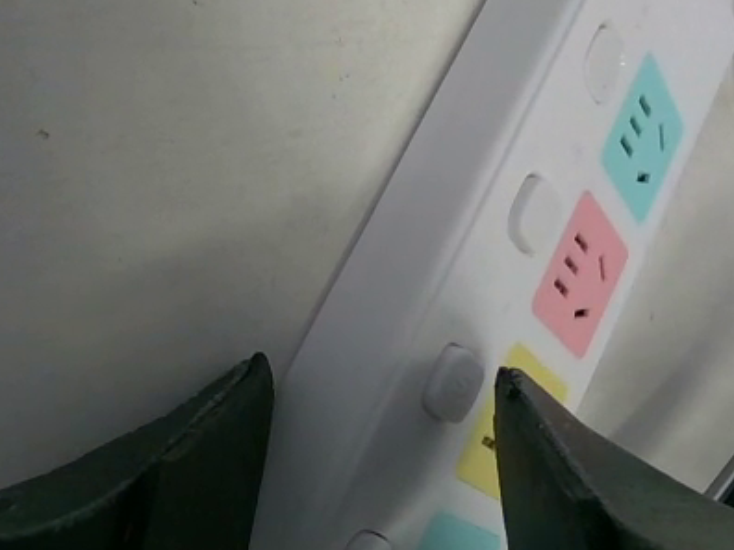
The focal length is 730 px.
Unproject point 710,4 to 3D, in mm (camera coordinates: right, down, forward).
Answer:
(97, -76, 199)

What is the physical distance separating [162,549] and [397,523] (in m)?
0.07

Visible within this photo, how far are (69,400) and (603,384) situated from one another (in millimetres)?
199

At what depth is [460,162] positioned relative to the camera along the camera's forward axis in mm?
153

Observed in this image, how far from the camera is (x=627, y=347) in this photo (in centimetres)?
27.5

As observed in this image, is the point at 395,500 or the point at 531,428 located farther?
the point at 395,500

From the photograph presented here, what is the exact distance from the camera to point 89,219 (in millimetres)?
124

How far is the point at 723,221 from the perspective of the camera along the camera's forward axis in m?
0.32

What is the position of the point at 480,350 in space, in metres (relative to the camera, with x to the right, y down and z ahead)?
(0.025, 0.017, 0.156)

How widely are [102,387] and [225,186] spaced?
4.3 cm

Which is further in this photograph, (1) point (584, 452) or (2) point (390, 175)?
(2) point (390, 175)

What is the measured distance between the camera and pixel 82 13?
0.12 metres

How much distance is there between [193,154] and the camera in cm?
13.4

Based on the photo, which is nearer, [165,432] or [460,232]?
[165,432]

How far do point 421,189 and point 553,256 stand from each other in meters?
0.04

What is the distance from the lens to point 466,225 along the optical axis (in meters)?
0.15

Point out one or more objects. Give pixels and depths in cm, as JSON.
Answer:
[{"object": "strip", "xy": [562, 13], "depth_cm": 15.8}]

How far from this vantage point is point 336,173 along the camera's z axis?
0.16 meters
